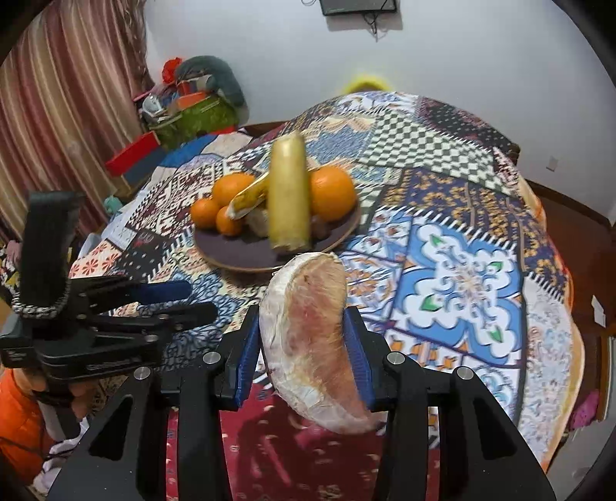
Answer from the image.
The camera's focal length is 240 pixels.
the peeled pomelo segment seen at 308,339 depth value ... 10.2cm.
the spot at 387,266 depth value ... 19.4cm.
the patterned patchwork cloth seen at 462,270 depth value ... 17.8cm.
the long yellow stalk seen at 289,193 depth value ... 19.6cm.
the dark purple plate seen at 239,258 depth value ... 22.8cm.
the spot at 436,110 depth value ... 41.1cm.
